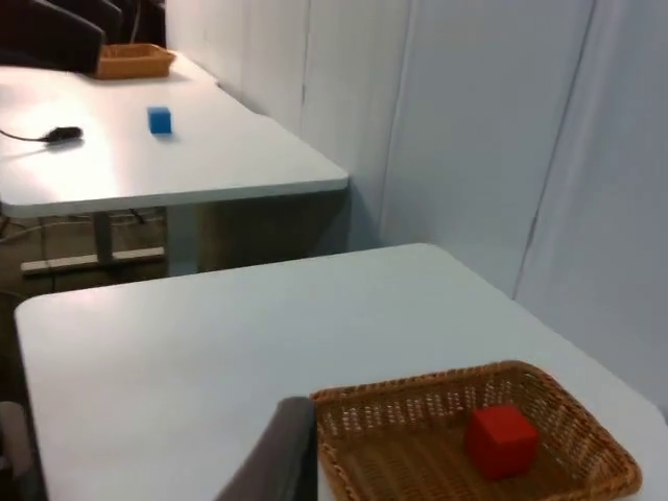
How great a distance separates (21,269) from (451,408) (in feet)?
6.972

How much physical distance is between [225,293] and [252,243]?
80.0 centimetres

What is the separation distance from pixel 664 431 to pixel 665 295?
0.162 meters

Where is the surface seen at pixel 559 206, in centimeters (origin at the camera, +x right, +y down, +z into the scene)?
(31.7, -8.7, 89.4)

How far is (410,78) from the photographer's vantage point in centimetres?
113.0

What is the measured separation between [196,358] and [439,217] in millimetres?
540

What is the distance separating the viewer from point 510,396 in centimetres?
73.3

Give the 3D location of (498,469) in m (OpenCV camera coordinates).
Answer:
(0.162, 0.197, 0.628)

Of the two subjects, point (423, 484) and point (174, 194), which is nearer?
point (423, 484)

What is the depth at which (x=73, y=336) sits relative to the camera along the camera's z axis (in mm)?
782

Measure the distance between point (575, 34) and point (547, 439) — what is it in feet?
1.666

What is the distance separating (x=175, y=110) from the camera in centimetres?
166.5

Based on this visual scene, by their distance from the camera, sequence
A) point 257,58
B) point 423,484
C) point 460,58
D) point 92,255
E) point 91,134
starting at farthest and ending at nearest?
point 92,255 > point 257,58 > point 91,134 > point 460,58 > point 423,484

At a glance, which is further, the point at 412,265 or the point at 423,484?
the point at 412,265

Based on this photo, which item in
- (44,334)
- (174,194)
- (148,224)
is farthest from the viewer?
(148,224)

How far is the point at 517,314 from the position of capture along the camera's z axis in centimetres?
96.7

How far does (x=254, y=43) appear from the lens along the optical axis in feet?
5.634

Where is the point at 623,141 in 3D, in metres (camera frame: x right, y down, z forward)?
(0.357, -0.156, 0.789)

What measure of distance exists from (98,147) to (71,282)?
3.825 feet

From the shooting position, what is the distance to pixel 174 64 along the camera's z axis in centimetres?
213.0

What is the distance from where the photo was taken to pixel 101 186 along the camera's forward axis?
1.174 m

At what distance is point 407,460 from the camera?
0.649 metres

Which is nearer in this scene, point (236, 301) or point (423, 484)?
point (423, 484)
